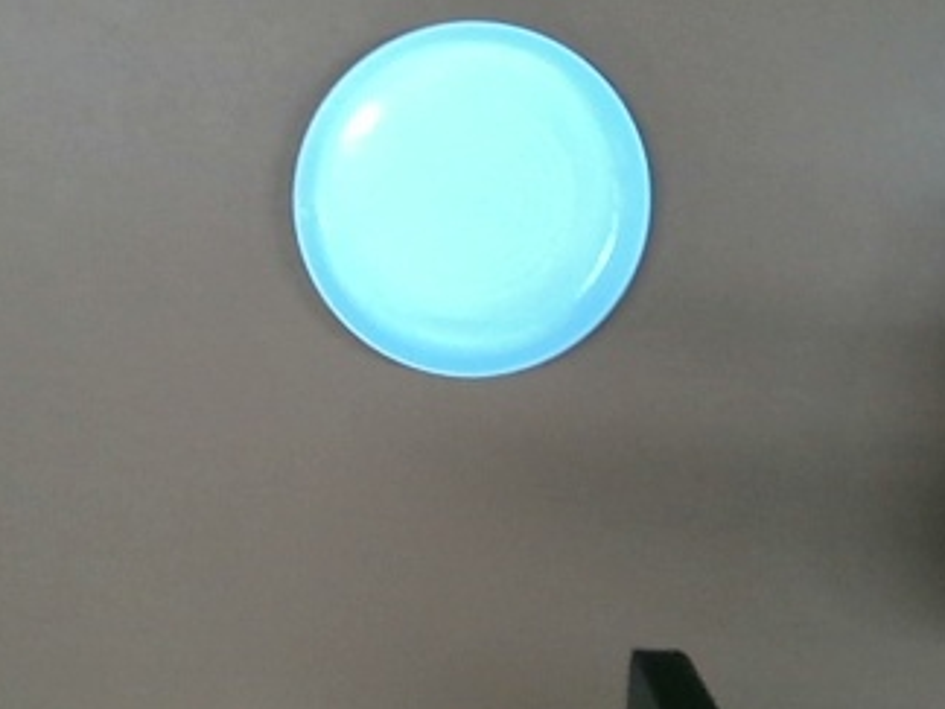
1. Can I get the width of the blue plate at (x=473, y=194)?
18.8 cm
